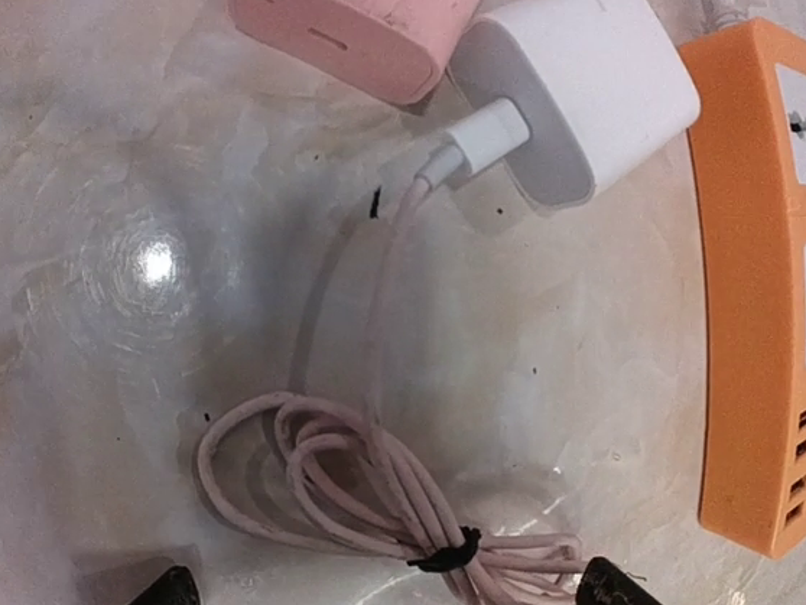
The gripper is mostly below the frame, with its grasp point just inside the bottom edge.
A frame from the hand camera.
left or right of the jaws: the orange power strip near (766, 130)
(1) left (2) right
2
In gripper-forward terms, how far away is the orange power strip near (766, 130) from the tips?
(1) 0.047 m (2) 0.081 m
1
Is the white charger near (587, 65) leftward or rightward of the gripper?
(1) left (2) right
2
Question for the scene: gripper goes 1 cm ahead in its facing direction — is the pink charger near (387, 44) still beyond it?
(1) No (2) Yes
2
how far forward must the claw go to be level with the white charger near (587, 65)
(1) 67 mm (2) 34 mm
2
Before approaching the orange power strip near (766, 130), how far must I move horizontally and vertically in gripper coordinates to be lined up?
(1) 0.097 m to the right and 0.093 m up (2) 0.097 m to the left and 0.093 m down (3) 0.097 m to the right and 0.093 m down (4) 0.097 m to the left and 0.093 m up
1
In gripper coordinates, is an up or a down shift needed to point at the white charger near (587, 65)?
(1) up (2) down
1
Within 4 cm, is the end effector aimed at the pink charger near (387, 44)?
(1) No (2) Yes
1
